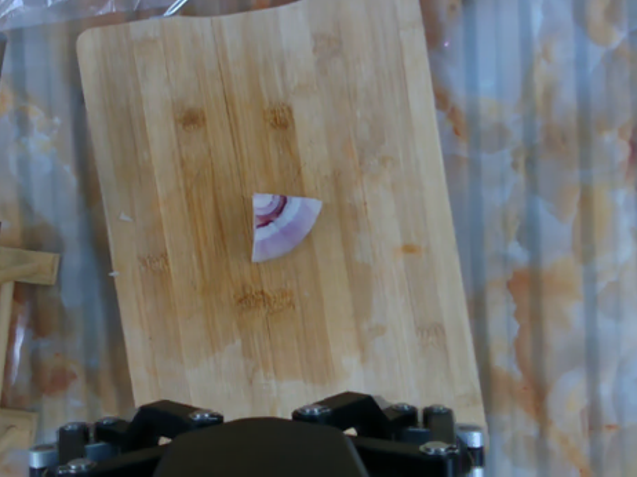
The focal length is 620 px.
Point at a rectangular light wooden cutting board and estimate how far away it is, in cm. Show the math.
Position in the image: (268, 99)
Edge pixels: (112, 253), (447, 200)
Apparent size = √((447 - 112)² + (253 - 200)²) = 339 px
Physical size ≈ 23.5 cm
Distance = focal length × physical size / apparent size = 620 × 23.5 / 339 = 43.0 cm
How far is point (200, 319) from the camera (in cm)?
43.0
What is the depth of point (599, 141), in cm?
45.1
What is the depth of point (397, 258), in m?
0.432
